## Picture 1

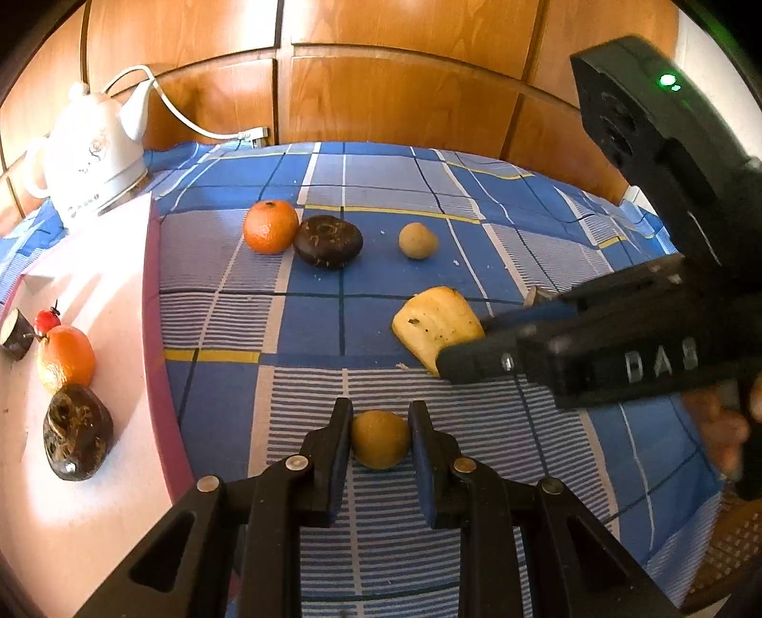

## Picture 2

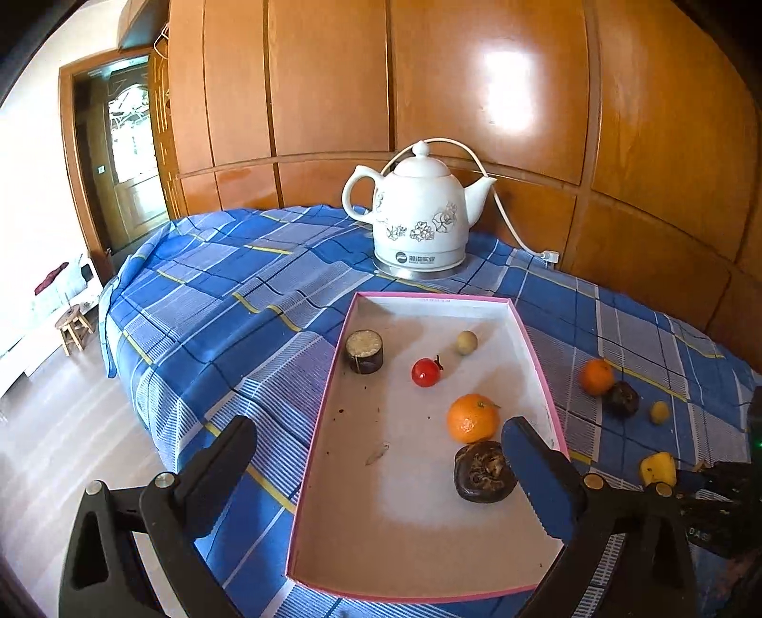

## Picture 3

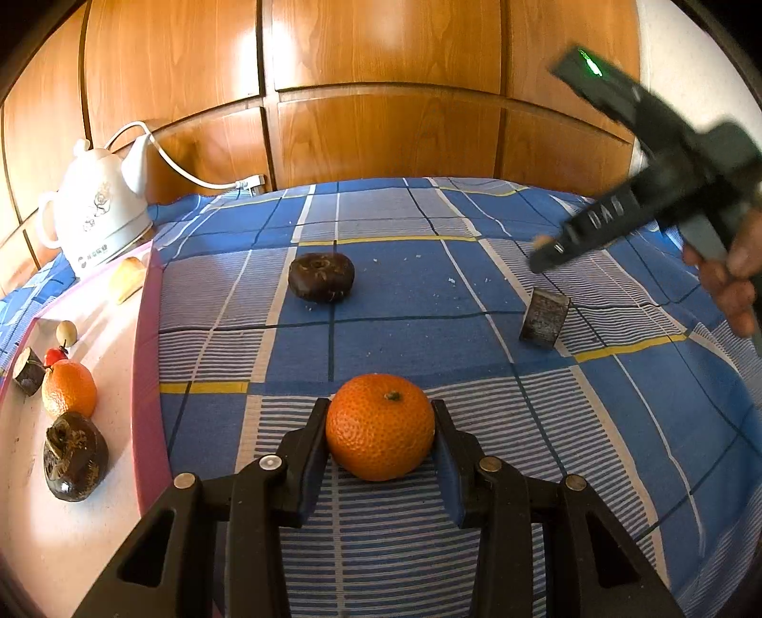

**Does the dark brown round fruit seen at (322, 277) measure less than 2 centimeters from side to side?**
no

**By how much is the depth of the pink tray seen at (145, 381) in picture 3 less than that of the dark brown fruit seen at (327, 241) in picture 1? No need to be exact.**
6 centimeters

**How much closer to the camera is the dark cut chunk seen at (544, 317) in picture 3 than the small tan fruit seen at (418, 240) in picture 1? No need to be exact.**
5 centimeters

